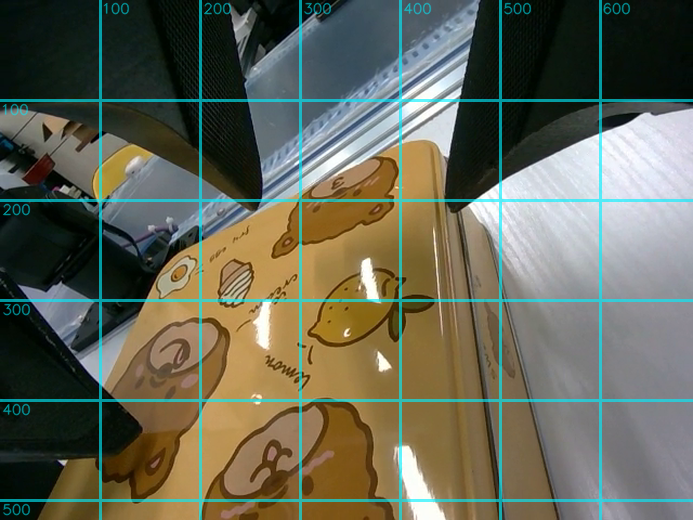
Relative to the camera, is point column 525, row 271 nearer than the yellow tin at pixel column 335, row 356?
No.
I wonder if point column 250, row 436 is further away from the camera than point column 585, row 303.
No.
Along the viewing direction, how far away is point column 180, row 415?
Somewhere near 151 millimetres.
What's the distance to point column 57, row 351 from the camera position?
Depth: 147 millimetres.
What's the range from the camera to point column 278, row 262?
Maybe 180 millimetres.
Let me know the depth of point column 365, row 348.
It's roughly 120 millimetres from the lens.
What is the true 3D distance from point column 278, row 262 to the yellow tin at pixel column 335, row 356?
About 67 millimetres, straight-line.
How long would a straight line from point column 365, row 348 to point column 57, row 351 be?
Roughly 110 millimetres.
